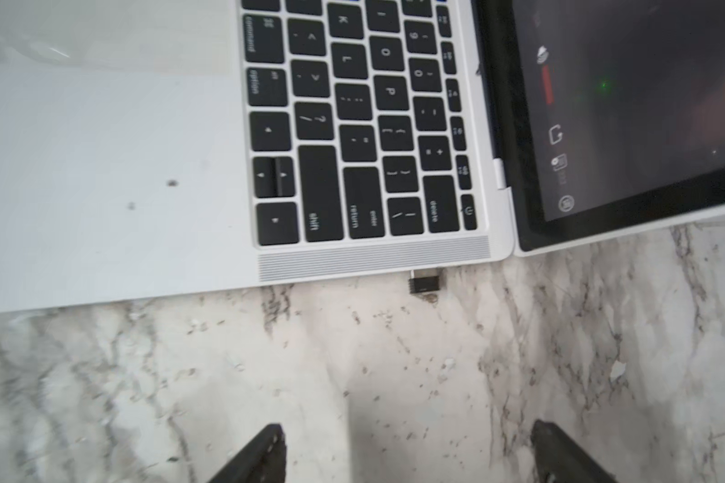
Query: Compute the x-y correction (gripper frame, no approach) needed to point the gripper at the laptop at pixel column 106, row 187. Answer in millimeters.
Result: Left 112 millimeters, up 63 millimeters
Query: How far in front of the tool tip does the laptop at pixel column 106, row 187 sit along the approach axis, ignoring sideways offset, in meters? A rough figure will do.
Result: 0.05 meters
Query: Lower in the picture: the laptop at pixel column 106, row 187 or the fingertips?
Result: The fingertips
